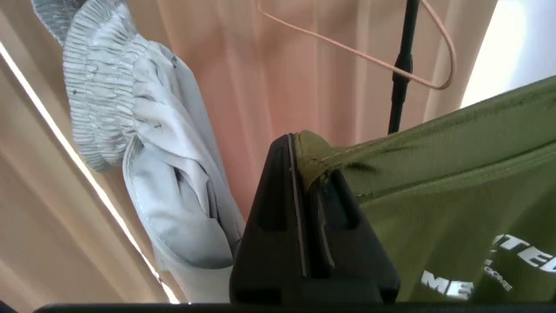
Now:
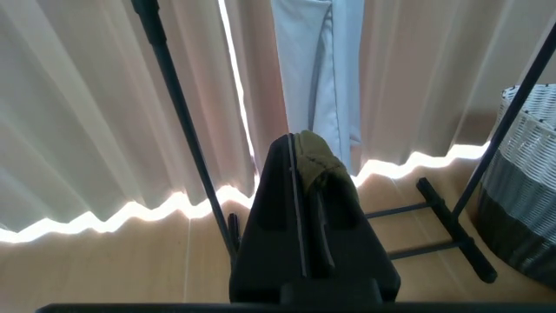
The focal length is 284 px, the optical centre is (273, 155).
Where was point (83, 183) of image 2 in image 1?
out of view
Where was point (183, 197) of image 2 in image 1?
out of view
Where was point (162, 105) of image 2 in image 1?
[16, 264]
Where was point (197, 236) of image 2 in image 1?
out of view
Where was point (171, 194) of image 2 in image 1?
out of view
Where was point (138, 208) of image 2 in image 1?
out of view
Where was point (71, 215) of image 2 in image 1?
out of view
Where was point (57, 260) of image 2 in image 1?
out of view
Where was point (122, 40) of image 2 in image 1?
out of view
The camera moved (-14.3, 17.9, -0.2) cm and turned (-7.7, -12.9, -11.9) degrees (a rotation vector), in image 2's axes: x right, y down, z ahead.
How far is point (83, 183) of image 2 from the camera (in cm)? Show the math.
In image 1: out of view, so can't triangulate
Estimated depth ≈ 91.0 cm
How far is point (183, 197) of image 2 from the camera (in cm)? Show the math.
In image 1: out of view, so can't triangulate
Estimated depth ≈ 107.4 cm
